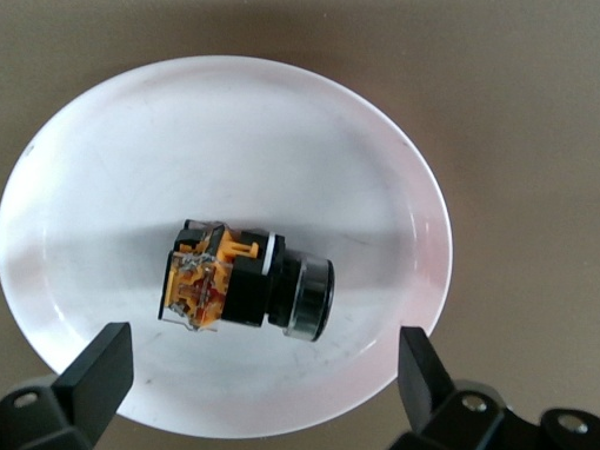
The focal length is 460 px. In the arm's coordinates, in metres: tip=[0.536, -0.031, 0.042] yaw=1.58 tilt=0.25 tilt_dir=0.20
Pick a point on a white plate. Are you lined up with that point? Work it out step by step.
White plate: at (238, 140)
Where the gripper would land: (269, 308)
Gap right in the image ≈ -0.010 m
Gap up in the image ≈ 0.061 m
Image right, in the arm's axes = (cos(yaw), sin(yaw)) = (cos(1.58), sin(1.58)) = (-0.009, 1.000)
Image up, in the arm's axes = (-sin(yaw), cos(yaw)) = (-1.000, -0.009)
Move = gap right × image right + gap up × image up = -0.010 × (-0.009, 1.000) + 0.061 × (-1.000, -0.009) = (-0.061, -0.011) m
Target = tip + move = (0.536, -0.031) + (-0.061, -0.011) = (0.475, -0.042) m
Length of the move = √((-0.061)² + (-0.011)²) = 0.062 m
Lined up (within 0.02 m)? 0.062 ≥ 0.02, so no
